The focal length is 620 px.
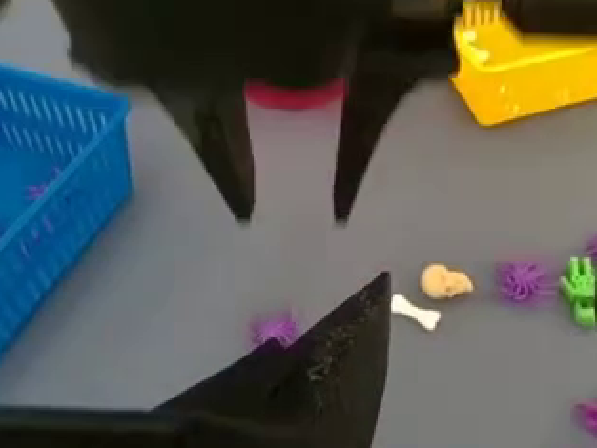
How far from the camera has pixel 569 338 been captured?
27.5cm

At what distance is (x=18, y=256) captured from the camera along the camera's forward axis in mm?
289

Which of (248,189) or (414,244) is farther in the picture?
(414,244)

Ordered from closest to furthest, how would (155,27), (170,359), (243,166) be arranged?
(155,27), (243,166), (170,359)

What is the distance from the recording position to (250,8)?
0.10 m

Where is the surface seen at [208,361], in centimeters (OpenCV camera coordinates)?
(-3.8, 6.1, 29.5)

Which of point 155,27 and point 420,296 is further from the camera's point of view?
point 420,296

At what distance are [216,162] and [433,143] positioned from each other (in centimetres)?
19.3

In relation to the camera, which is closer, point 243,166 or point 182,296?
point 243,166

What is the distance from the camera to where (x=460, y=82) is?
362mm

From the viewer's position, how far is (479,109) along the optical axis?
347 millimetres

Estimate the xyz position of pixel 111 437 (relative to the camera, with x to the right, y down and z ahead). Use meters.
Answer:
(-0.010, 0.012, 0.039)

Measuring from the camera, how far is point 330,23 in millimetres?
106

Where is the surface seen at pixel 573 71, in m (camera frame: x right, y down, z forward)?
(0.157, -0.087, 0.328)

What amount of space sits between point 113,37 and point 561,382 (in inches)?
9.24

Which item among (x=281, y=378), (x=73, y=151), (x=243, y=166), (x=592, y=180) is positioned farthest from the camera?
(x=73, y=151)

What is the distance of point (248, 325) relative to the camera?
30.3 cm

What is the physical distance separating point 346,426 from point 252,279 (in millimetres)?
245

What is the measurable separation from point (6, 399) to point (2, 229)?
93 millimetres

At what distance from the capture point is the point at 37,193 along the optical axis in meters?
0.36

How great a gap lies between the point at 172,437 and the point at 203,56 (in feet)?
0.29

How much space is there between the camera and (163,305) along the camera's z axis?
1.036 ft

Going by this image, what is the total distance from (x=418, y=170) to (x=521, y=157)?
0.06 meters
